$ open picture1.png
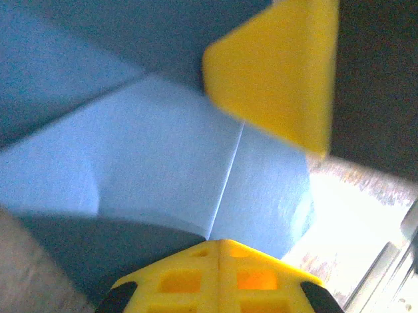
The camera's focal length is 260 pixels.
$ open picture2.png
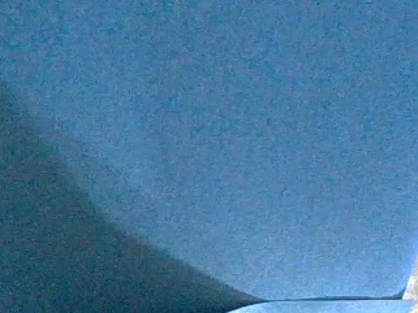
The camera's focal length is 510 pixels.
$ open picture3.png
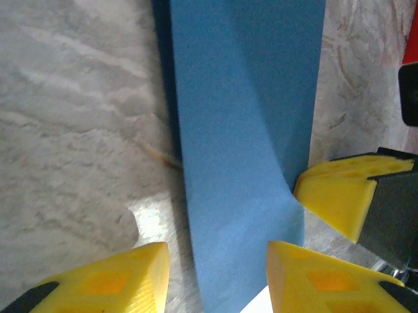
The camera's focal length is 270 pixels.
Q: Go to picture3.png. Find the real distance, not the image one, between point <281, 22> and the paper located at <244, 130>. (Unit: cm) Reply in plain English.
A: roughly 5.1 cm
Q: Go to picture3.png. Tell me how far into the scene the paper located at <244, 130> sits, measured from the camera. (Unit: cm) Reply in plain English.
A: It's 11.7 cm away.
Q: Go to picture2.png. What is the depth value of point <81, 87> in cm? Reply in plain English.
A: I'd estimate 6.3 cm.
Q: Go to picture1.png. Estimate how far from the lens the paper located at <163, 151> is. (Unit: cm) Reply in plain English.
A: The depth is 7.6 cm.
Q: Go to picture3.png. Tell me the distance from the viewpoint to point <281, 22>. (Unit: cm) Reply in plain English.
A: Depth: 11.6 cm.
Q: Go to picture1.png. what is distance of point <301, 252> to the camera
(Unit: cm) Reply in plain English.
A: 12.7 cm.
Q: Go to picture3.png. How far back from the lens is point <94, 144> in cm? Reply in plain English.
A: It's 7.8 cm away.
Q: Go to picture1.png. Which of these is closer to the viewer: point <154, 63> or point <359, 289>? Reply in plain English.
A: The nearer one is point <154, 63>.
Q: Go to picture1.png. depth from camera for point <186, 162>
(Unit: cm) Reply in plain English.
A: Looks like 8.1 cm.
